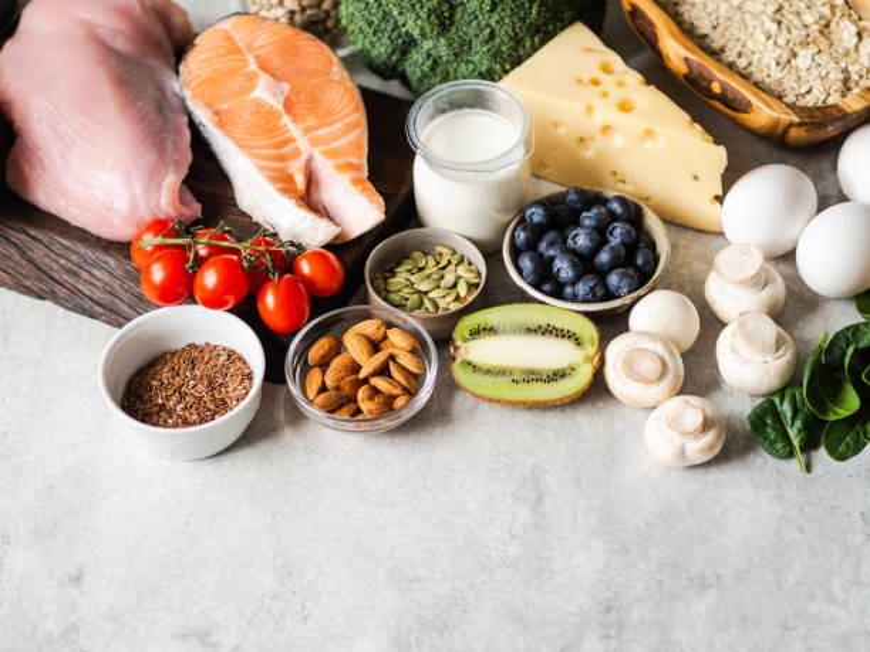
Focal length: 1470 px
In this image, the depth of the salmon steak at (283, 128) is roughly 30.1 inches.
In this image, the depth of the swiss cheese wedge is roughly 30.1 inches.
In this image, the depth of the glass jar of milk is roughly 29.3 inches.
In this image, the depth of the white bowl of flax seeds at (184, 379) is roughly 27.8 inches.
